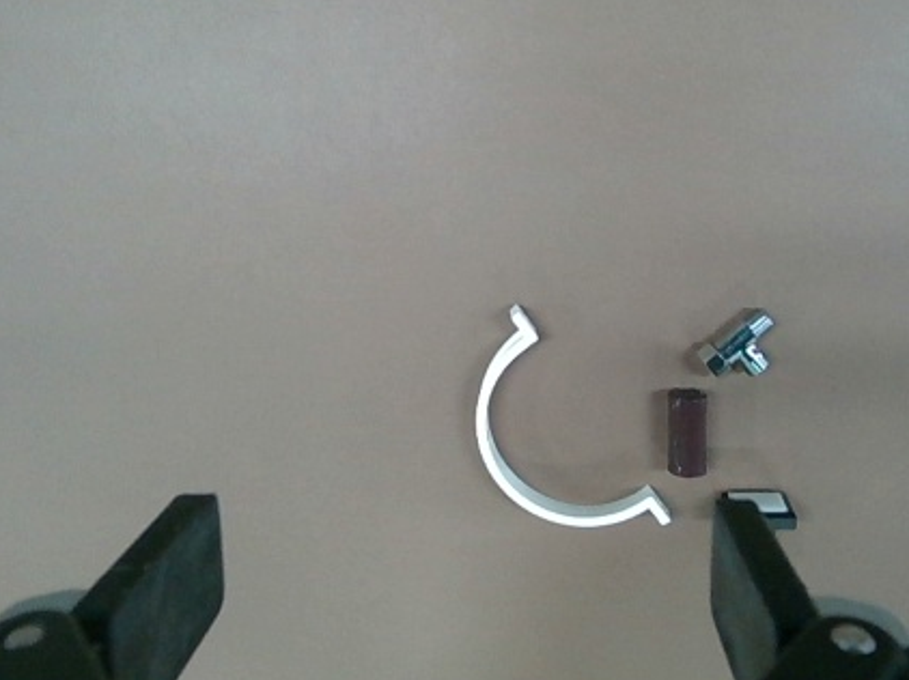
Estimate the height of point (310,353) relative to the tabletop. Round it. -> 0 inches
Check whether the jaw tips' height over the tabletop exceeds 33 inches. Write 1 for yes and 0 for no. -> 0
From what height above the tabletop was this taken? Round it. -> 25 inches
